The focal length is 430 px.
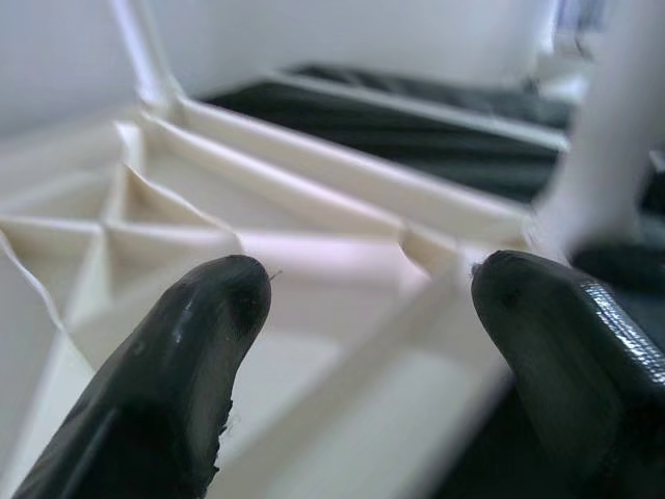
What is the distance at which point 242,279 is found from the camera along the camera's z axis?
0.277 ft

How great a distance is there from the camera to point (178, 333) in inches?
2.56

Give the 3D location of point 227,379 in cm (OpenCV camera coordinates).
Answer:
(-2.0, 2.4, 7.7)

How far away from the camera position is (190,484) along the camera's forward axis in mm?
64

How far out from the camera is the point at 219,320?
7.4 centimetres

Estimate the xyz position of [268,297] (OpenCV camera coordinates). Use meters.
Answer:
(-0.016, 0.011, 0.098)

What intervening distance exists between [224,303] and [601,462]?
6.5 cm

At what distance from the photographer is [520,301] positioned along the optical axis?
8.1 centimetres

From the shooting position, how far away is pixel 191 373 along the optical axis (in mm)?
62

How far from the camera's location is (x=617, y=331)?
61 mm

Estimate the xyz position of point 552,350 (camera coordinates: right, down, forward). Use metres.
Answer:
(0.036, 0.017, 0.070)

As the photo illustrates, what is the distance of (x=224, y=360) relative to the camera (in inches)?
2.96

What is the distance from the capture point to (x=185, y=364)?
6.2 centimetres
